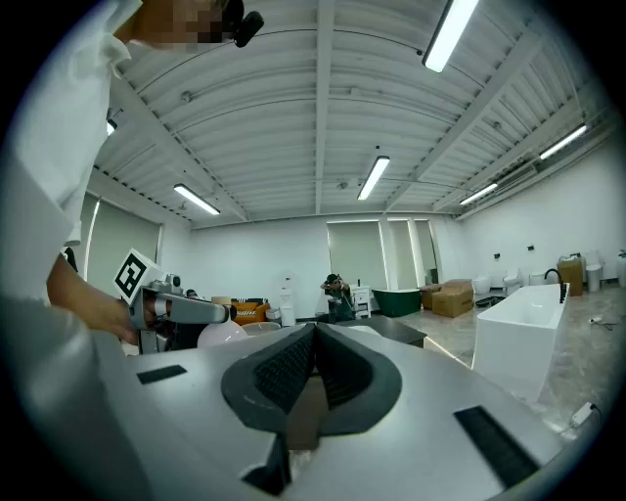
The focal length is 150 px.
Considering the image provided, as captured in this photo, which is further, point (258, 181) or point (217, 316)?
point (258, 181)

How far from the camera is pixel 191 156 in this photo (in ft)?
5.23

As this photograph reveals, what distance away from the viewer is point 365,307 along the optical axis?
3.15m

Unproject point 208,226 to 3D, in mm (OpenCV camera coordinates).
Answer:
(-3080, -734, 3740)

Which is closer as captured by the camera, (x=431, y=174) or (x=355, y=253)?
(x=431, y=174)

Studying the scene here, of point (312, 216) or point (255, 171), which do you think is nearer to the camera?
point (255, 171)

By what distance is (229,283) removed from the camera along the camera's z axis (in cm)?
365.9

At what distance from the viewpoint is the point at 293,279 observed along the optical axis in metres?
3.75

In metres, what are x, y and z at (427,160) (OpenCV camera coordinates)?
(1.980, -1.590, 1.970)

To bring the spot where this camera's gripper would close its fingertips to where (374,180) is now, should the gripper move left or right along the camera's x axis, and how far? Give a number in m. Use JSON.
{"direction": "right", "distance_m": 0.996}

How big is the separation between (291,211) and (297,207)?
18.8 centimetres

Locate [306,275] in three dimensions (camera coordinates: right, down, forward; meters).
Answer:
(-0.208, 0.614, 3.780)

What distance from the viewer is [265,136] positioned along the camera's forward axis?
1607mm

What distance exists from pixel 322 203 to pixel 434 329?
11.888 ft

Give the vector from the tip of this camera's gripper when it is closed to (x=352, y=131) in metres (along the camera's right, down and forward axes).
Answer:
(0.515, -1.664, 1.524)

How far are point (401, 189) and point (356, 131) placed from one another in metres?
1.95

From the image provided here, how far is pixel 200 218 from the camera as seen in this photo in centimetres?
366.9

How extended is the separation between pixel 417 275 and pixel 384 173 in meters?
3.12

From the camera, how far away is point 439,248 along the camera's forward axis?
12.775ft

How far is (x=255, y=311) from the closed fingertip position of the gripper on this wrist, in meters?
3.33

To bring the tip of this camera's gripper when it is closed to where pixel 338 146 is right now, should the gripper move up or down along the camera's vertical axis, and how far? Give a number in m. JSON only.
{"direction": "up", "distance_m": 1.610}

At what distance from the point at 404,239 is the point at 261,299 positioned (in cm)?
439.7

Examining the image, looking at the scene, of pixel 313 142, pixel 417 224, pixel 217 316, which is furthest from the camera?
pixel 417 224

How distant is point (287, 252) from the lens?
3855 mm

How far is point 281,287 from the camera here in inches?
135.61

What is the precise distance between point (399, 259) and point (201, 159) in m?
5.04

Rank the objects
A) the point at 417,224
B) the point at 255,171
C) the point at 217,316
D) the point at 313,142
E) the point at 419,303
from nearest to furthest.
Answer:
the point at 217,316 < the point at 313,142 < the point at 255,171 < the point at 419,303 < the point at 417,224
